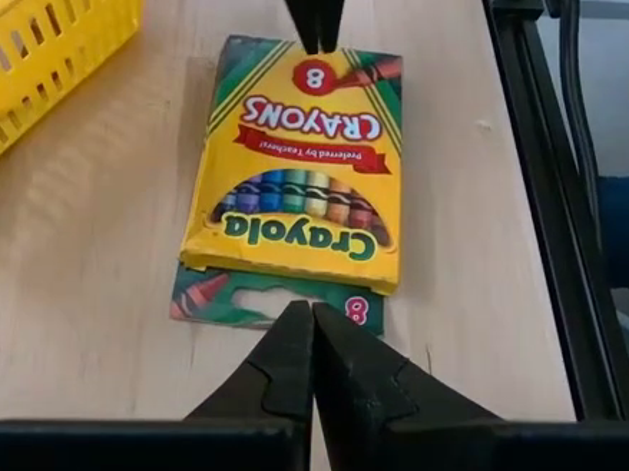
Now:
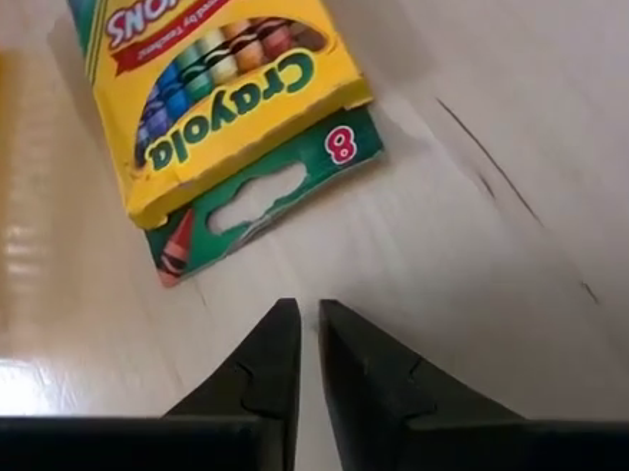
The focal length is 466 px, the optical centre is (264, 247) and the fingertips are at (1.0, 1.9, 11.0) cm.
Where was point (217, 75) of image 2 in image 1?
[309, 206]
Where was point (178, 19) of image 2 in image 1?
[303, 144]
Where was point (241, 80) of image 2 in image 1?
[323, 223]
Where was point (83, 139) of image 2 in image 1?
[166, 159]
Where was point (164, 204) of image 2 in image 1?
[214, 260]
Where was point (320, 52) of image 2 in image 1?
[382, 247]
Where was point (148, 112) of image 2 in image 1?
[243, 188]
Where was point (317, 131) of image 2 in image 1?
[346, 289]
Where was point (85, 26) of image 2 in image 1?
[227, 85]
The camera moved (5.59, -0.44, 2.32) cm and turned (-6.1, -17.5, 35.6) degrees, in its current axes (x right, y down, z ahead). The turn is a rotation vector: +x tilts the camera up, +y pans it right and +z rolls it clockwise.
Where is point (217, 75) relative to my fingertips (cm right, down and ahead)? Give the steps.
Same point in image 1: (309, 206)
Lens distortion: small
With the camera's turn undone = (309, 206) rotated by (6.1, 17.5, -35.6) degrees = (402, 88)
Parallax in x = 402 - 217 = 185 px
Pixels from centre = 402 - 264 = 138 px
Depth = (focal length * move right - pixels from centre * move ahead) / parallax = (466 * 5.59 - 138 * 2.32) / 185 = (2604.94 - 320.16) / 185 = 2284.78 / 185 = 12.4 cm
Right of the camera = (x - centre x) * depth / focal length = (217 - 264) * 12.4 / 466 = -1.3 cm
Down from the camera = (y - centre y) * depth / focal length = (75 - 247) * 12.4 / 466 = -4.6 cm
From the fingertips = (right, down, depth) - fingertips = (-1.3, -4.6, 12.4) - (1.0, 1.9, 11.0) = (-2.3, -6.5, 1.4) cm
Would the fingertips close on that exact spot? no
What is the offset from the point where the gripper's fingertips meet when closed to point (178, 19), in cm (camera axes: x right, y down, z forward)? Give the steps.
Same point in image 1: (303, 144)
Lens distortion: small
With the camera's turn undone = (303, 144) rotated by (6.1, 17.5, -35.6) degrees = (357, 38)
Parallax in x = 357 - 178 = 179 px
Pixels from centre = 357 - 264 = 93 px
Depth = (focal length * move right - pixels from centre * move ahead) / parallax = (466 * 5.59 - 93 * 2.32) / 179 = (2604.94 - 215.76) / 179 = 2389.18 / 179 = 13.3 cm
Right of the camera = (x - centre x) * depth / focal length = (178 - 264) * 13.3 / 466 = -2.5 cm
Down from the camera = (y - centre y) * depth / focal length = (19 - 247) * 13.3 / 466 = -6.5 cm
From the fingertips = (right, down, depth) - fingertips = (-2.5, -6.5, 13.3) - (1.0, 1.9, 11.0) = (-3.5, -8.4, 2.3) cm
Would the fingertips close on that exact spot? no
